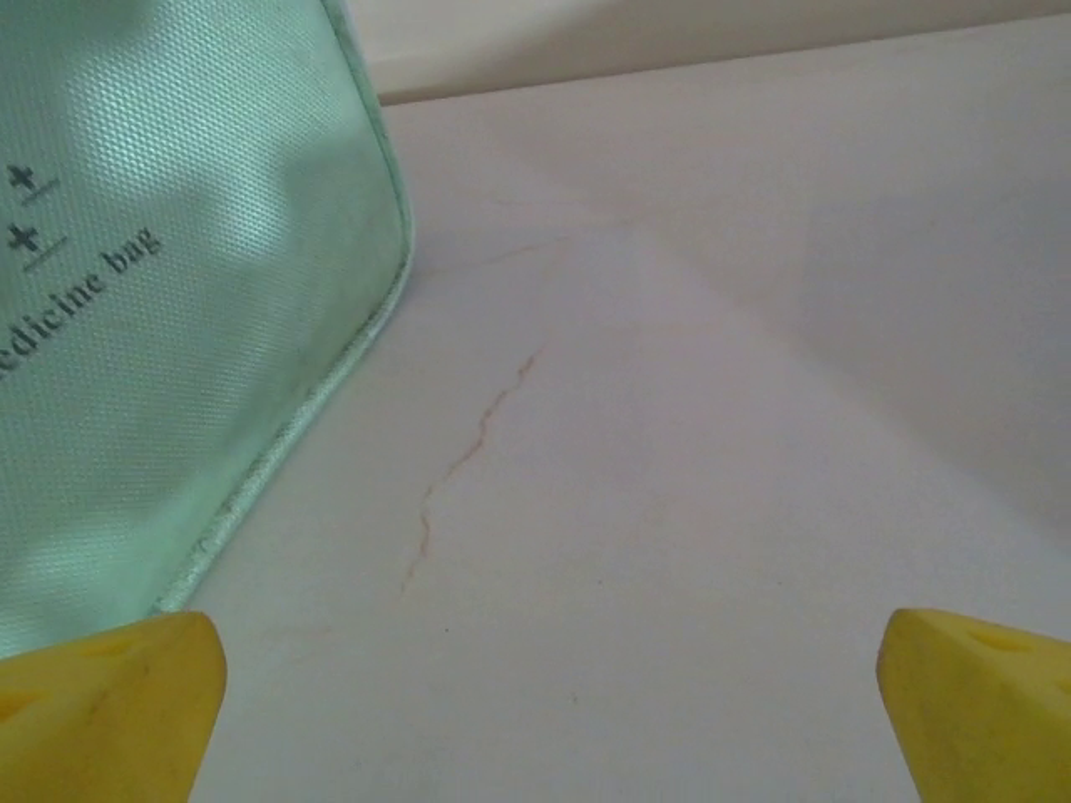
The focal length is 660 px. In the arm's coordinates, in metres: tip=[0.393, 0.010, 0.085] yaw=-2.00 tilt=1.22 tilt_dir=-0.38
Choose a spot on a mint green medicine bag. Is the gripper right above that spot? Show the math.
Mint green medicine bag: at (151, 301)
Where the gripper would land: (600, 780)
Offset right in the image: about -0.104 m
Offset up in the image: about 0.101 m
Image right, in the arm's axes = (cos(yaw), sin(yaw)) = (cos(-2.00), sin(-2.00)) = (-0.416, -0.909)
Image up, in the arm's axes = (-sin(yaw), cos(yaw)) = (0.909, -0.416)
Move = offset right * image right + offset up * image up = -0.104 * (-0.416, -0.909) + 0.101 * (0.909, -0.416) = (0.135, 0.053) m
New position = tip + move = (0.393, 0.010) + (0.135, 0.053) = (0.528, 0.063) m
Distance to move = sqrt(0.135^2 + 0.053^2) = 0.145 m
Lined up (within 0.02 m)? 0.145 >= 0.02, so no
